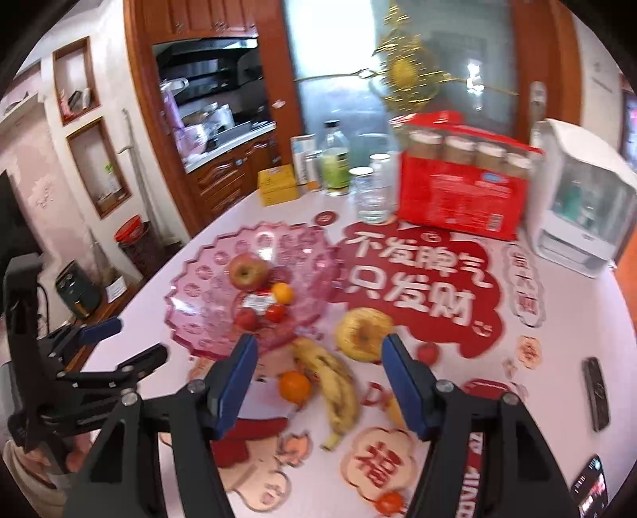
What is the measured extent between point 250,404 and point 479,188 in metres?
0.516

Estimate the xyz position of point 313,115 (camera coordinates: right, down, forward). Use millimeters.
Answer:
(-18, -462, 600)

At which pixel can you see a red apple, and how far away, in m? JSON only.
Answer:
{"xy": [248, 271], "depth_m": 0.369}

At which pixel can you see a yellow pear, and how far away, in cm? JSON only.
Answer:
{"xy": [364, 334], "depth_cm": 26.7}

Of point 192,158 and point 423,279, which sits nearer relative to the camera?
point 423,279

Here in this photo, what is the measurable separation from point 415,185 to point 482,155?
0.154 metres

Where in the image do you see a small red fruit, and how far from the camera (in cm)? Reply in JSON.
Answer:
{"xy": [428, 352], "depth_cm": 26.1}

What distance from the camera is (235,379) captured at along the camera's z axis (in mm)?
88

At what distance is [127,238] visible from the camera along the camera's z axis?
3.302 feet

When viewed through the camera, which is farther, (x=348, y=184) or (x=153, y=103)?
(x=153, y=103)

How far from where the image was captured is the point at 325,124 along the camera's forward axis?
1.661ft

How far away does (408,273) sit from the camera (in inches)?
15.41

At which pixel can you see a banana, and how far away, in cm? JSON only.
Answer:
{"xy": [335, 383], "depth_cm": 24.6}

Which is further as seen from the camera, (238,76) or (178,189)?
(238,76)

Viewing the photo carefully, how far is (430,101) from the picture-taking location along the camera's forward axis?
433 mm

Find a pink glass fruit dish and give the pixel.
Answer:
(199,319)

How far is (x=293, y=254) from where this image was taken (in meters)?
0.414

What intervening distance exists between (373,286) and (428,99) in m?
0.476

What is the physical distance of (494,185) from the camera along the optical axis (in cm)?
34.9

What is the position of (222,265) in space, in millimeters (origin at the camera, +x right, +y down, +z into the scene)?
(-175, -16, 414)

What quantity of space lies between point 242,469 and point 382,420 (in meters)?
0.174

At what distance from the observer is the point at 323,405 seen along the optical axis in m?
0.259
